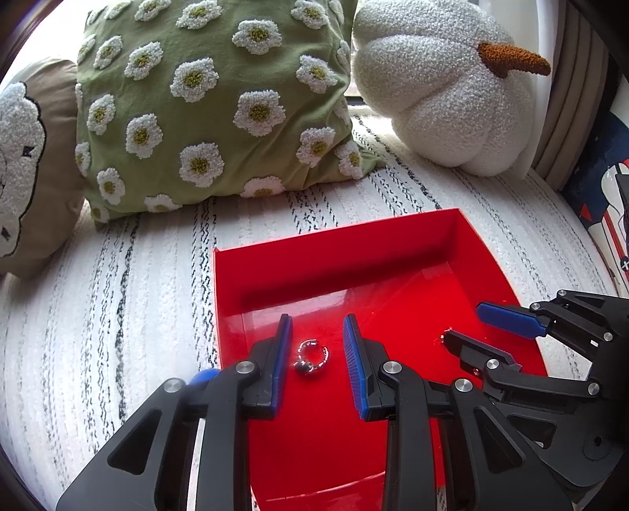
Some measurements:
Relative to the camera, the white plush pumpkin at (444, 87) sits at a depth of 21 centimetres.
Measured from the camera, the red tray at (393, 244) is 19 centimetres away.
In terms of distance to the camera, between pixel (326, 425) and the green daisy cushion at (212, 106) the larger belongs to the green daisy cushion at (212, 106).
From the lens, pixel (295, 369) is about 16 centimetres away.
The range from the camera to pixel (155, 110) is 16 centimetres.
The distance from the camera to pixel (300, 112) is 20 centimetres.
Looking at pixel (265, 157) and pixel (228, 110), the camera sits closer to pixel (228, 110).
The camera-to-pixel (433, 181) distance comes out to 29 centimetres.
